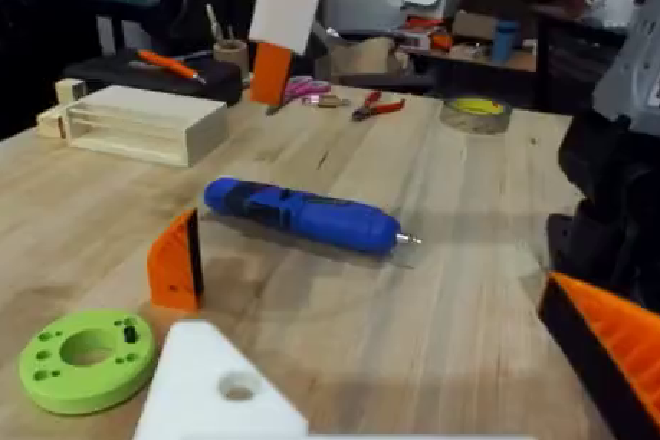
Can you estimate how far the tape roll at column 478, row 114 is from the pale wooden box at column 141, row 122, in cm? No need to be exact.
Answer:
The straight-line distance between the pale wooden box and the tape roll is 49 centimetres.
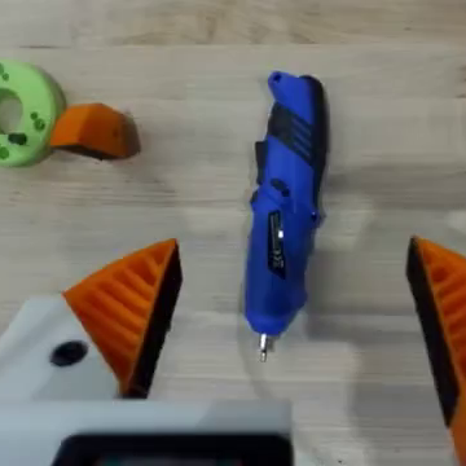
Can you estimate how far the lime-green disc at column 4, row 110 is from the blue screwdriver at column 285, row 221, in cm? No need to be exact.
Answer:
The straight-line distance between the blue screwdriver and the lime-green disc is 26 centimetres.
